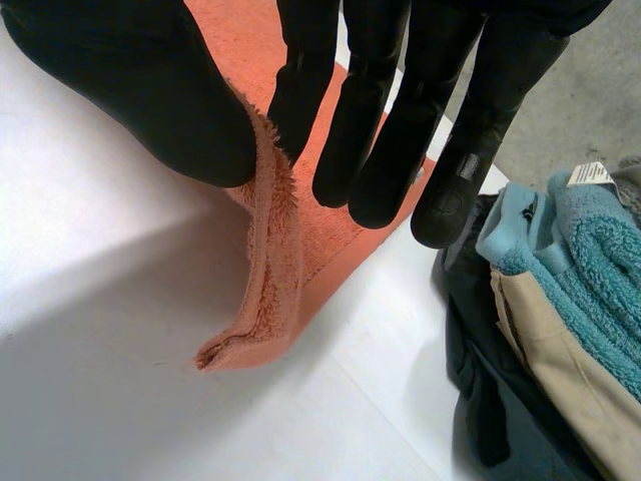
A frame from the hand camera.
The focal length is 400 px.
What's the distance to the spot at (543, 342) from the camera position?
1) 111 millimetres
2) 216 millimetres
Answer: 2
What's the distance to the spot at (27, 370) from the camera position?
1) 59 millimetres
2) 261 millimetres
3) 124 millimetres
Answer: 3
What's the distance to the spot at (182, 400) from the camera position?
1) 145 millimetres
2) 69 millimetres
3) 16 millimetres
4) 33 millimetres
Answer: 1
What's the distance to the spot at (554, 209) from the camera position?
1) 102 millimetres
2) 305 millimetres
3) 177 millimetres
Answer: 2
